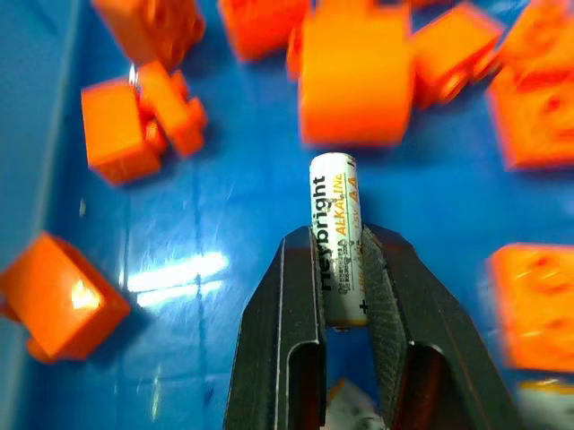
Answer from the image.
Is the batteries at [334, 187] at less than 6 inches from the camera?
Answer:
Yes.
When you look at this photo, can you tell me which of the two, the point at [511, 257] or the point at [150, 178], is positioned farther away from the camera that took it? Answer in a sentence.
Answer:
Of the point at [511, 257] and the point at [150, 178], the one farther from the camera is the point at [150, 178].
please estimate depth for the point at [178, 415]
[inches] Answer in a sentence.
Answer:
In this image, the depth of the point at [178, 415] is roughly 3.7 inches.
What's the distance to the point at [201, 52] from the camera position in inches? Answer in a sentence.
Answer:
The point at [201, 52] has a depth from the camera of 5.9 inches.
I want the one farther from the camera, the point at [56, 376] or the point at [64, 187]. Answer in a sentence.
Answer:
In this photo, of the point at [56, 376] and the point at [64, 187], the more distant one is the point at [64, 187].
